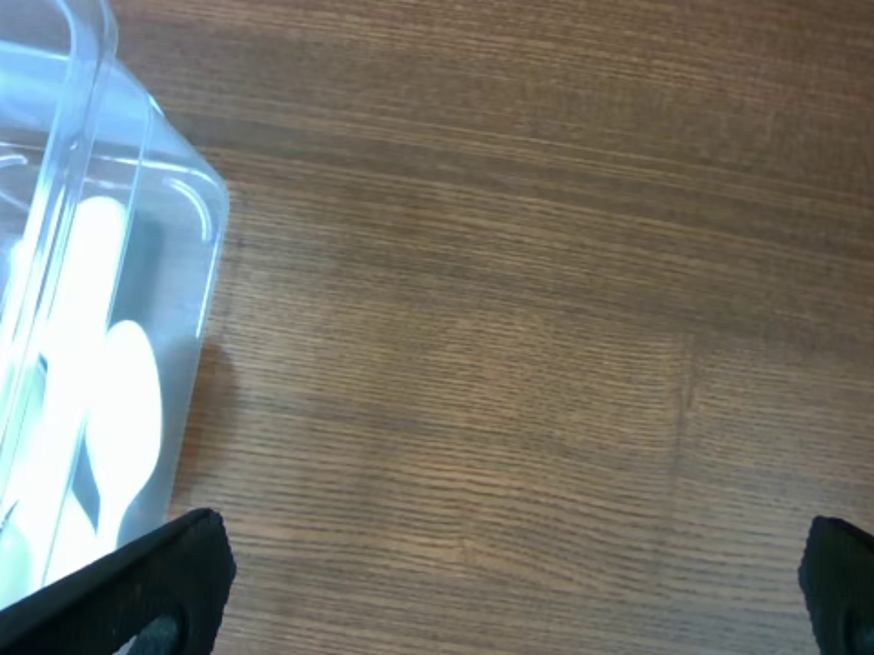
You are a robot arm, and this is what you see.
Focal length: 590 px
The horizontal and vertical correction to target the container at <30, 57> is 14 cm left and 7 cm up.
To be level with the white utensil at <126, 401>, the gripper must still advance 10 cm.
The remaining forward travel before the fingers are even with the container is 11 cm.
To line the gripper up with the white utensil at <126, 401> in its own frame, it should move 13 cm left and 3 cm down.
